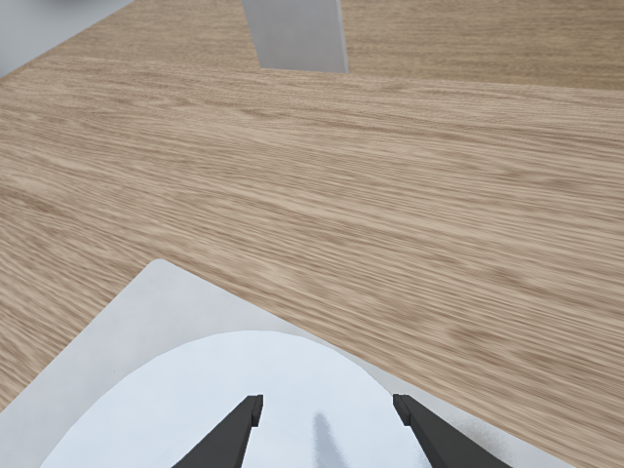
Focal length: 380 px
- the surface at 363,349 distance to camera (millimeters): 260
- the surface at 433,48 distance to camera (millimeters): 2438
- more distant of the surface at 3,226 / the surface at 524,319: surface at 3,226
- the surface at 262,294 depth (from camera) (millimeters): 305
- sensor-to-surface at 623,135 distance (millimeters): 345
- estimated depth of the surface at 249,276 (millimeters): 320
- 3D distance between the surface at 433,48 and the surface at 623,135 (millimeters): 2414
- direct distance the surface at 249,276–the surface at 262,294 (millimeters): 24
